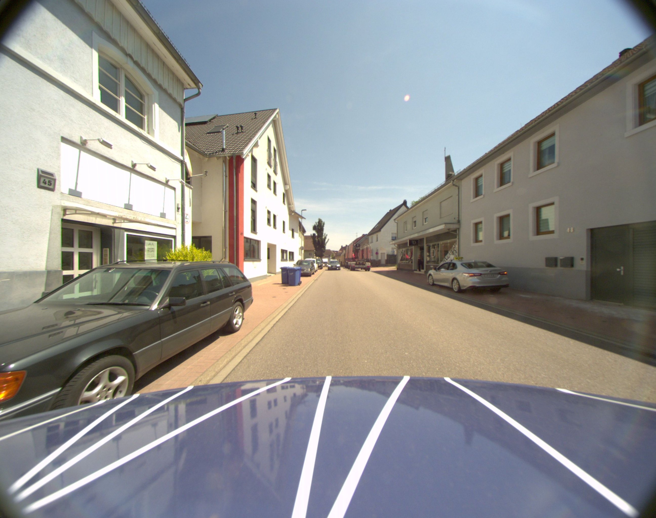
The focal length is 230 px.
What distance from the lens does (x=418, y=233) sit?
65.6ft

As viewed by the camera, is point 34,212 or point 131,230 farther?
point 131,230

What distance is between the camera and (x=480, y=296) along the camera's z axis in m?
9.79

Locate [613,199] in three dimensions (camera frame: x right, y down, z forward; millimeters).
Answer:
(8474, -1847, 6866)

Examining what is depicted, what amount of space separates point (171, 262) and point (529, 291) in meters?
13.8

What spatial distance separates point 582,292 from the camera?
7.74 metres

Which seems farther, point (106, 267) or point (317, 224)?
point (317, 224)

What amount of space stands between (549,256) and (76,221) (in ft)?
46.5

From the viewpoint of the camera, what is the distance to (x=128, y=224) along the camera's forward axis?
5899mm

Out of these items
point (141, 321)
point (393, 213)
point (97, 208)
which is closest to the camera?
point (141, 321)

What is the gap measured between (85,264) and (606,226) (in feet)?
47.1

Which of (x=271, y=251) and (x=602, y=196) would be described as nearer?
(x=602, y=196)

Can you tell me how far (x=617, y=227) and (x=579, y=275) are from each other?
1.83 metres

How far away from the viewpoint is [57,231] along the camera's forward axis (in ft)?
14.8

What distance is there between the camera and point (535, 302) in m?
8.32

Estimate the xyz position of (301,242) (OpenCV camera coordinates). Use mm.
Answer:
(-4197, -2959, 35092)

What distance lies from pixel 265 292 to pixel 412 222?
1875 centimetres

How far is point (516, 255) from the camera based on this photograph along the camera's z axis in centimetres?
1055

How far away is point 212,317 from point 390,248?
42406 mm

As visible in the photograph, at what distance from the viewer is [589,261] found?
25.0ft

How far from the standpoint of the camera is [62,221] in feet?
14.9

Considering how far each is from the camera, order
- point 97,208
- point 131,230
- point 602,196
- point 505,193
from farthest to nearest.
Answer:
point 505,193 > point 602,196 > point 131,230 > point 97,208

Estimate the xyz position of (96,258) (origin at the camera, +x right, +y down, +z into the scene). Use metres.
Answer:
(-5.52, -0.07, 5.45)
